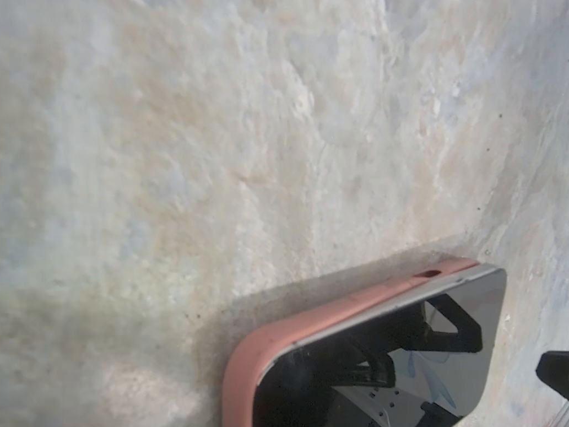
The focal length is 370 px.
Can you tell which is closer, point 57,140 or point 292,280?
point 57,140

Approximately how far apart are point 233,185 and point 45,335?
4.9cm

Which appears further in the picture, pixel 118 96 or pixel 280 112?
pixel 280 112

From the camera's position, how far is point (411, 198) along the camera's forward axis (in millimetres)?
148

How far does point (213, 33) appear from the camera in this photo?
0.084 m

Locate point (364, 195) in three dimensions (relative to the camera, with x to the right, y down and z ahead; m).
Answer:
(0.026, -0.005, 0.127)

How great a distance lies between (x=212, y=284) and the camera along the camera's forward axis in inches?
3.46

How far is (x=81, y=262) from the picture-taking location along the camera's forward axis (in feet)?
0.222

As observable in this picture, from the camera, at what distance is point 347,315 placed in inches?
4.18

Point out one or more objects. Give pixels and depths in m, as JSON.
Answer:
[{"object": "black screen", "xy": [294, 416], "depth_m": 0.093}]

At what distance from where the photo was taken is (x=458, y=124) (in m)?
0.167

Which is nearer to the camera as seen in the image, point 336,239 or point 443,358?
point 336,239

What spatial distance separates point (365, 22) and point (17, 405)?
0.125m

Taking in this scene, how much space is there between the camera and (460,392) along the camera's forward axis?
0.159 metres

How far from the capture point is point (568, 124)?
0.282m

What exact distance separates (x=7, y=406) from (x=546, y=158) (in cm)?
30.4

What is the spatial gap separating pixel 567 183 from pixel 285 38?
1.004 ft

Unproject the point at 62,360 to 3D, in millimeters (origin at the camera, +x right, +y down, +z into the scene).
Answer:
(-43, 26, 66)
